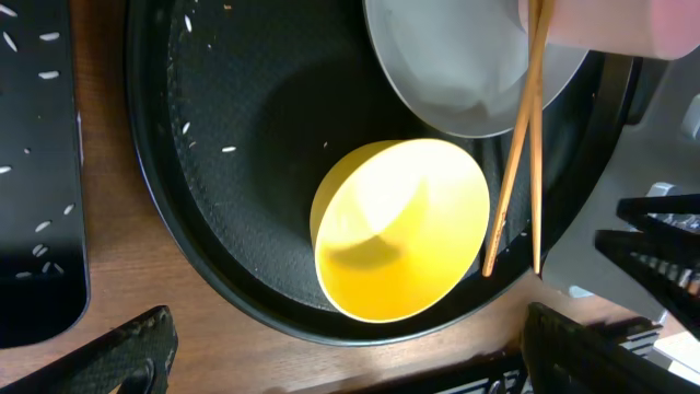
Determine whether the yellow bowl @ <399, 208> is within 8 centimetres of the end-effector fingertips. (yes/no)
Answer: No.
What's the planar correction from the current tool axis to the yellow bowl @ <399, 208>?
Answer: 3.6 centimetres to the right; 4.7 centimetres down.
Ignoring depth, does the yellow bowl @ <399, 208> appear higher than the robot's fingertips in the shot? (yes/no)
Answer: Yes.
